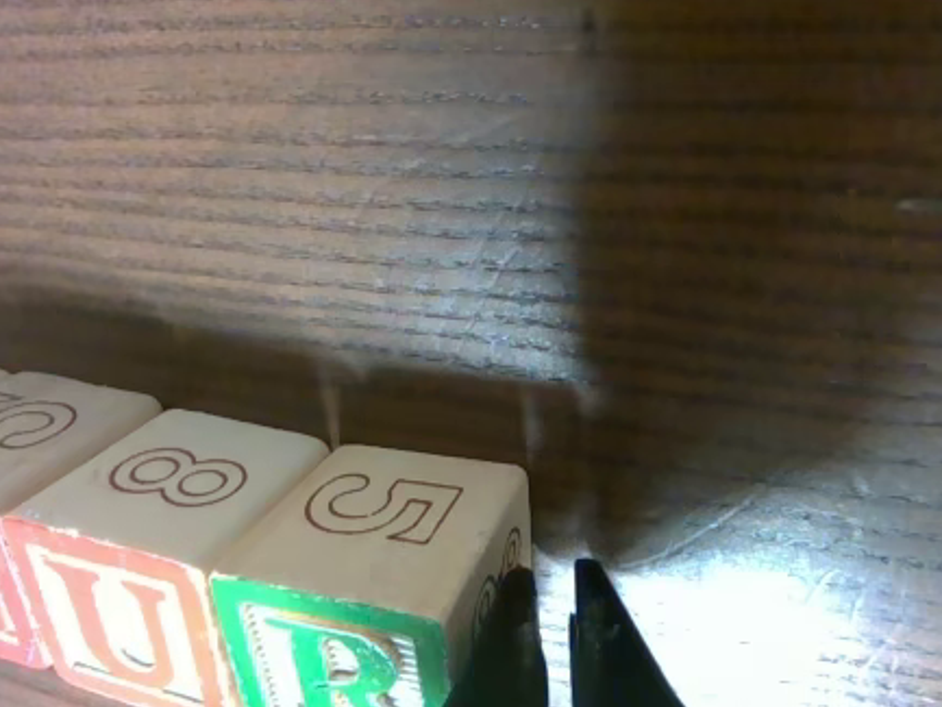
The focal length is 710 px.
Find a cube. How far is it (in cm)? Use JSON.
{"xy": [120, 536], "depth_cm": 8.5}
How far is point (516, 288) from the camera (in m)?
0.088
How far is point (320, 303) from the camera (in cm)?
9.8
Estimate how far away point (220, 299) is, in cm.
10.2
